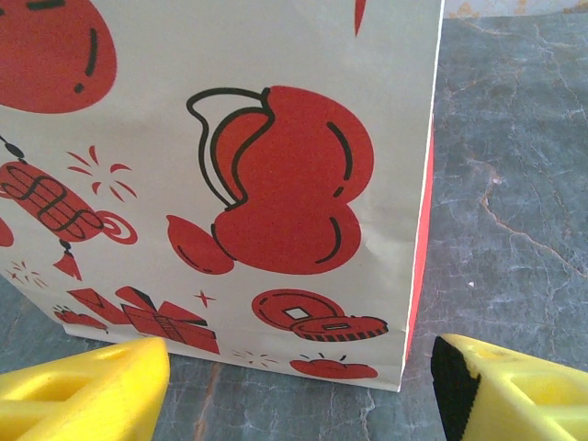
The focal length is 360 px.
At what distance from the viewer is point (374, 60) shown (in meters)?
0.071

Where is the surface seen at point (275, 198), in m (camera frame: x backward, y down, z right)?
(-0.099, -0.006, -0.004)

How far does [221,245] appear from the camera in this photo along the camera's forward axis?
119 millimetres

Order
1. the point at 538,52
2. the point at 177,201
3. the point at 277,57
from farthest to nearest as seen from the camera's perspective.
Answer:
the point at 538,52 > the point at 177,201 > the point at 277,57

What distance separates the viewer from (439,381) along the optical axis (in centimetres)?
8.9

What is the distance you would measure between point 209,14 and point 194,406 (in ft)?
0.618

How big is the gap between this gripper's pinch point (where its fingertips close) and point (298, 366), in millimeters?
93

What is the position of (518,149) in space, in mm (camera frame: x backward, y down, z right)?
(-283, -57, 181)

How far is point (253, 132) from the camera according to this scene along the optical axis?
8.5 centimetres

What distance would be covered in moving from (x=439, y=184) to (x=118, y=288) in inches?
8.98

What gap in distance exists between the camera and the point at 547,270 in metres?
0.207

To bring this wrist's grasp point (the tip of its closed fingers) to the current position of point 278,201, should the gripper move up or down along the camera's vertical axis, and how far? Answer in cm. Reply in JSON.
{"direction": "up", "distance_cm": 4.0}

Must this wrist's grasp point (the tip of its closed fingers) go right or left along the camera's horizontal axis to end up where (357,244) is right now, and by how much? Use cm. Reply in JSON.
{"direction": "right", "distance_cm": 2.1}

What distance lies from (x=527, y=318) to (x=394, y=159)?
15.2cm

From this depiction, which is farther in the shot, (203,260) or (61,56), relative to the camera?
(203,260)

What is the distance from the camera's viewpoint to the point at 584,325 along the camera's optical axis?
0.183m

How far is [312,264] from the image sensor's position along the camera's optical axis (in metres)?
0.116

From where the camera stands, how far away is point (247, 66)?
0.073 m

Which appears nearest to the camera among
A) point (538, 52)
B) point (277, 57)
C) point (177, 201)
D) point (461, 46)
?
point (277, 57)

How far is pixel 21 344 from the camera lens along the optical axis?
241mm

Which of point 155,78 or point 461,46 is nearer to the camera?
point 155,78

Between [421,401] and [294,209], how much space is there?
131 mm

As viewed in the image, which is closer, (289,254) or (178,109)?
(178,109)

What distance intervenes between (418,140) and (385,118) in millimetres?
12

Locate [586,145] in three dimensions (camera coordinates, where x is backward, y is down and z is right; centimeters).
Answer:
(-27.2, -5.8, 22.6)

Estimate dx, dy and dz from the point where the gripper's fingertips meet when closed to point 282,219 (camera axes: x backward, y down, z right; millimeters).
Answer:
(-10, -35, -3)

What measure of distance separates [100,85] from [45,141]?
3.3cm
